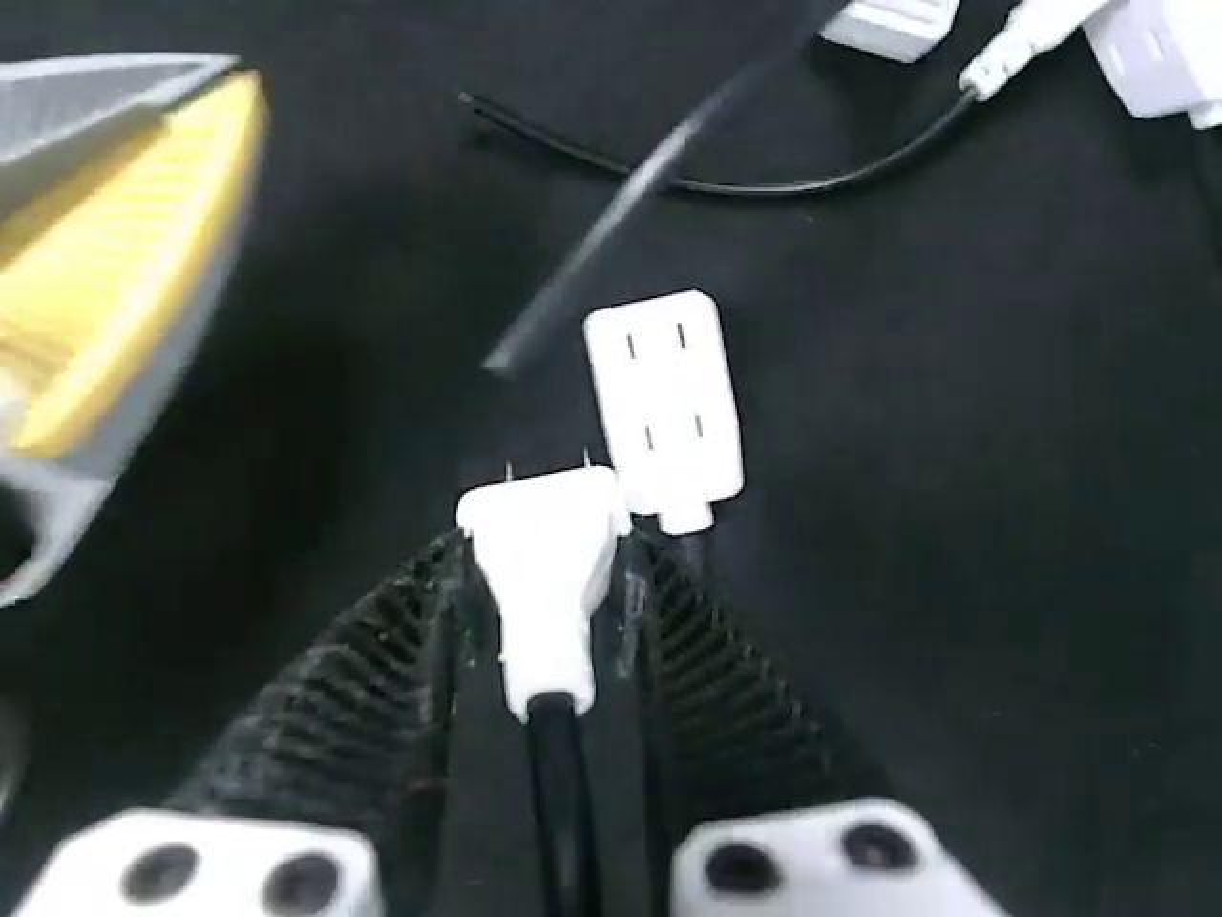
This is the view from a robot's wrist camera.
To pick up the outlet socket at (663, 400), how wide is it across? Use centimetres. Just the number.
3.2
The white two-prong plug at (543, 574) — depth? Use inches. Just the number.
4.9
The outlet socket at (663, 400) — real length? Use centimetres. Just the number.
5.7
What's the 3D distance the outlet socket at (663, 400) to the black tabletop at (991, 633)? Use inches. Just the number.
4.5
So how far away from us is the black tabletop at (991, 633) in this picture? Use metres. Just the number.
0.234
